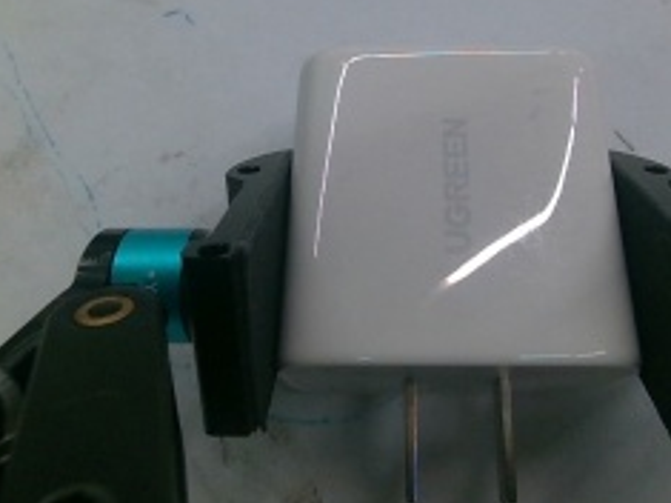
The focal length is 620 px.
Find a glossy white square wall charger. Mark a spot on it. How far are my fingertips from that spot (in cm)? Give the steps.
Where the fingertips would meet: at (444, 235), depth ~ 11.4 cm
Glossy white square wall charger: at (455, 272), depth ~ 8.0 cm
Ahead = object depth - fingertip depth = 8.0 - 11.4 = -3.4 cm
Right of the fingertips ~ -0.1 cm
Down from the fingertips ~ 0.3 cm
Straight-line distance = sqrt(ahead**2 + right**2 + down**2) = sqrt((-3.4)**2 + (-0.1)**2 + 0.3**2) = 3.4 cm
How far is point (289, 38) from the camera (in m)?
0.131
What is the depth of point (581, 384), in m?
0.081
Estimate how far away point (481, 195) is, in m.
0.084
